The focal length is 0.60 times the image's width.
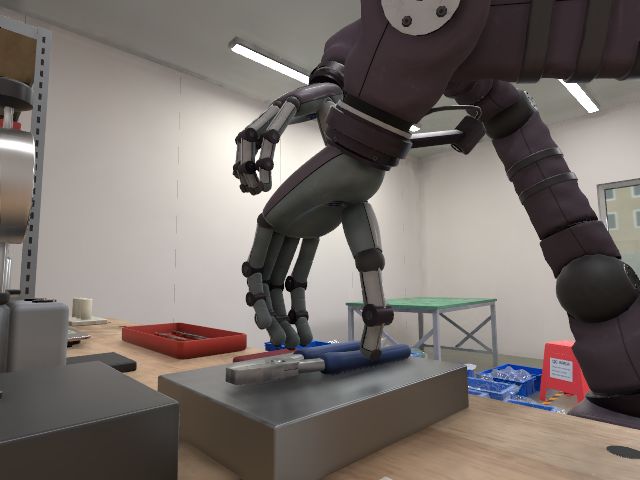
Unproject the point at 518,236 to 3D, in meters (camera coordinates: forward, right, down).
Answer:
(5.087, 2.572, -0.045)

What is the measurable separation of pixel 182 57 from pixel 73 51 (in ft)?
2.645

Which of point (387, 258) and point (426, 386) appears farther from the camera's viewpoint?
point (387, 258)

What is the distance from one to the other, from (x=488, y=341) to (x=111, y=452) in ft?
18.912

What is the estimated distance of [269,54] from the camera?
330.1 centimetres

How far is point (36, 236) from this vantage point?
1204 millimetres

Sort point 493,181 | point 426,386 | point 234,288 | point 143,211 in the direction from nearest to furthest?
point 426,386 → point 143,211 → point 234,288 → point 493,181

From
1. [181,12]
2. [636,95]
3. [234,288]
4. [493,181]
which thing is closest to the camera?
[181,12]

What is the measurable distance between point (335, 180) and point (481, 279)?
561.6cm

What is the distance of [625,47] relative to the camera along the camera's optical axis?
0.263 meters

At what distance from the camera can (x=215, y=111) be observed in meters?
3.824

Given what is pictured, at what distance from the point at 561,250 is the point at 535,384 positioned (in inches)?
133.75

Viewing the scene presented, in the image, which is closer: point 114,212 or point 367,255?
point 367,255

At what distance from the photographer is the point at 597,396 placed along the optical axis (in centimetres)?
59.2

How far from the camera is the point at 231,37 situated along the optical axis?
3102 mm

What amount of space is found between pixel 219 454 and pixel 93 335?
68.6cm

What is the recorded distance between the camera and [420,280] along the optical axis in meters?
6.045

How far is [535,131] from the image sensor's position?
2.291ft

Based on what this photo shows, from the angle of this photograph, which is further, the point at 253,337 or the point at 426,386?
the point at 253,337

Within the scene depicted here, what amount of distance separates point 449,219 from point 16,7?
206.31 inches

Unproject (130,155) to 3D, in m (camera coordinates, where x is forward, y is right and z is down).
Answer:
(3.244, -1.566, -0.698)

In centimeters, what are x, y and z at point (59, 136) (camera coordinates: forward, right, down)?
(290.8, -193.0, -76.7)

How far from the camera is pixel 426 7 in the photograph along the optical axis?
225mm
